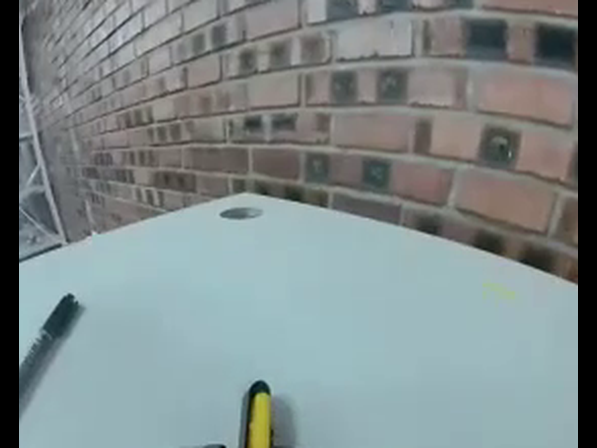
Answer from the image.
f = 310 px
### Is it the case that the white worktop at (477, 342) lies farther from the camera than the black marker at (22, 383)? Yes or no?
yes

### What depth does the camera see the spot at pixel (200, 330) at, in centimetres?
17.2 cm

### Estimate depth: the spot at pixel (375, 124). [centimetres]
43.6 cm

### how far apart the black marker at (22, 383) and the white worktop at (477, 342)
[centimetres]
26.9 cm

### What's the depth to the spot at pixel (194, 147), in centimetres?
70.5 cm

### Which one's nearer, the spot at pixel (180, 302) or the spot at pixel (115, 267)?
the spot at pixel (180, 302)

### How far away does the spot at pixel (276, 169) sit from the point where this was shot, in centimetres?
56.9 cm

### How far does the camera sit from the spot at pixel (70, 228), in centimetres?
183.8 cm

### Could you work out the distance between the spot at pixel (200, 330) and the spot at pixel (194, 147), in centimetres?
61.5 cm

